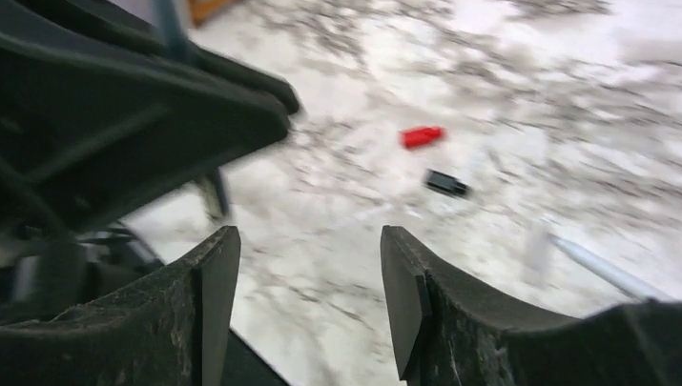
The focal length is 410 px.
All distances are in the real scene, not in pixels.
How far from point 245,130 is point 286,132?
0.01 meters

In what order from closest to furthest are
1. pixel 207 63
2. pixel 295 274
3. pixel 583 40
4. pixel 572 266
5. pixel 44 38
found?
pixel 44 38
pixel 207 63
pixel 572 266
pixel 583 40
pixel 295 274

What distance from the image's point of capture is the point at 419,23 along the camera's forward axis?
1.263ft

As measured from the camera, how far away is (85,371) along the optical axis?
5.3 cm

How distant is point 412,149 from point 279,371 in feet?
0.72

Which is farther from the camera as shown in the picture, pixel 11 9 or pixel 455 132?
pixel 455 132

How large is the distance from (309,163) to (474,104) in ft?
0.52

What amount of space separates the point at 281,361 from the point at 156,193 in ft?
0.89

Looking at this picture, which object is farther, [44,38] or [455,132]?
[455,132]

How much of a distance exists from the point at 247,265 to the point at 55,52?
0.32 meters

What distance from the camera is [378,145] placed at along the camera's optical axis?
0.37 m

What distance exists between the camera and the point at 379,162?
1.195 feet

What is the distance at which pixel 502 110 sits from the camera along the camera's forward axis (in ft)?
1.07

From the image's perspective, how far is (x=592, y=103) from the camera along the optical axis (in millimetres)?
295

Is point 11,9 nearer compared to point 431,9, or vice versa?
point 11,9

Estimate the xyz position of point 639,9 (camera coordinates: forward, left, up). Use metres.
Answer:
(0.298, -0.215, 0.133)

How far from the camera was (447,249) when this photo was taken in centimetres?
31.6

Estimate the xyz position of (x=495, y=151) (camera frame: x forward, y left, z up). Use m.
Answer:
(0.319, -0.118, 0.032)

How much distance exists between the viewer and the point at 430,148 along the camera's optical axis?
1.132 feet

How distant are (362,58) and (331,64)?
0.04 meters

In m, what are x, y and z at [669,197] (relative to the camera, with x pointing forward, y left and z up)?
(0.260, -0.204, -0.003)

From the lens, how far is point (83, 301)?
1.232 feet

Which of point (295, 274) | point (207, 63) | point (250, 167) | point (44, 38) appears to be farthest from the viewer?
point (250, 167)
